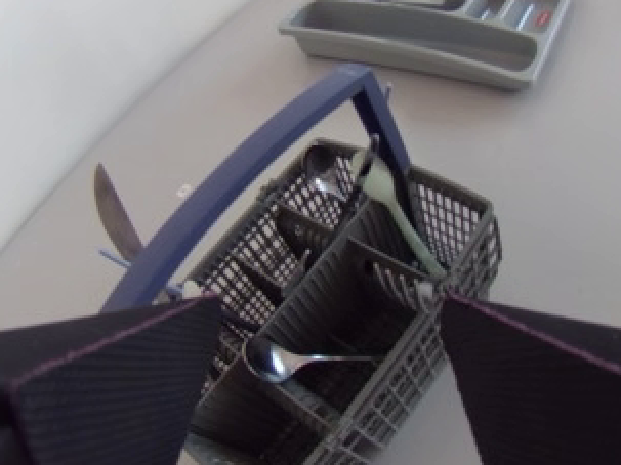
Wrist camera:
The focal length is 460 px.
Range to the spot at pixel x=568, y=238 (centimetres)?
35cm

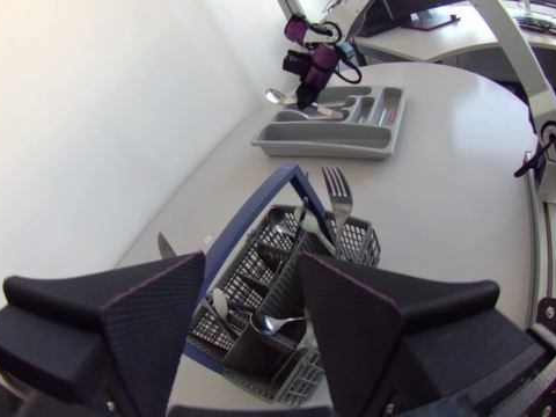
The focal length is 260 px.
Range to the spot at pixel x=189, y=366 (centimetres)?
36cm

